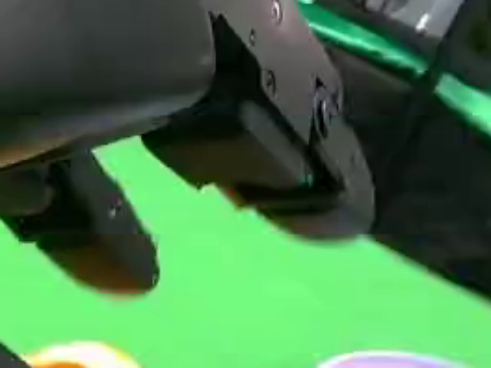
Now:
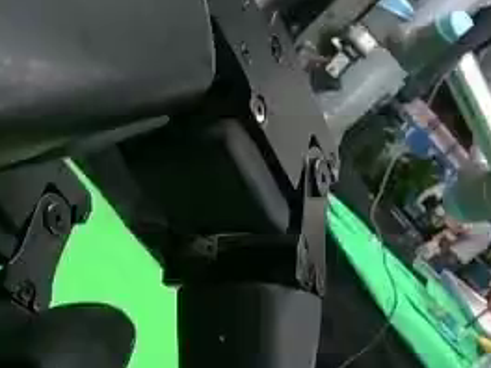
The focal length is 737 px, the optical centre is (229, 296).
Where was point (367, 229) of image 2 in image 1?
out of view
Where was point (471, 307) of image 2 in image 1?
out of view
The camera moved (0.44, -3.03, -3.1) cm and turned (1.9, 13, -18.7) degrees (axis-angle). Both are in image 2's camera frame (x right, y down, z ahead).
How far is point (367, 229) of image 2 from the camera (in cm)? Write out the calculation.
In image 1: out of view, so can't triangulate
Depth ≈ 132.0 cm
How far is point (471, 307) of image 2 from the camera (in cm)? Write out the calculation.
In image 1: out of view, so can't triangulate
Depth ≈ 152.6 cm
